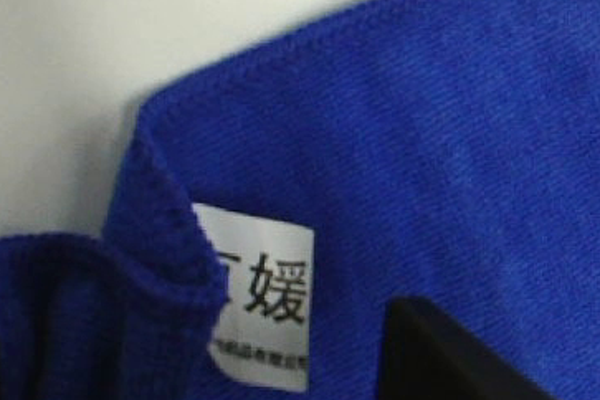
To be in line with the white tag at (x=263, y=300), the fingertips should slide 0.012 m right.
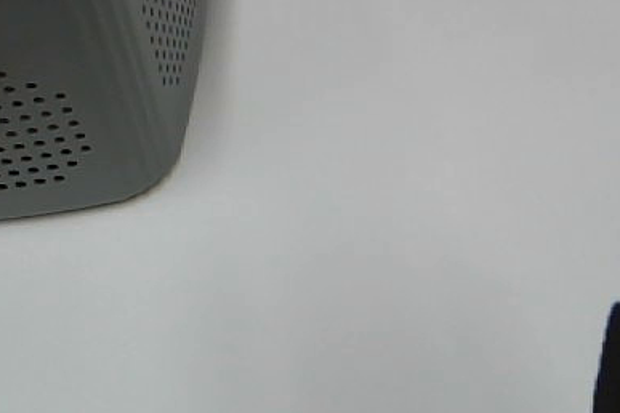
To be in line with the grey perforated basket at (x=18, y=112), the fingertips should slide 0.126 m left.
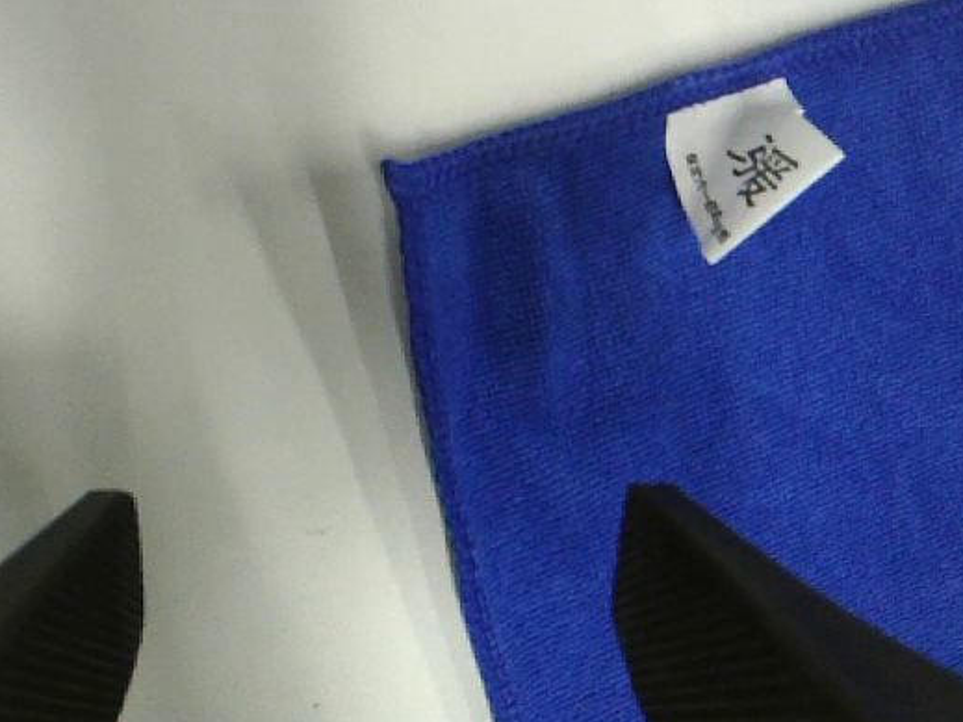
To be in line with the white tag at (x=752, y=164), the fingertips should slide 0.066 m right.
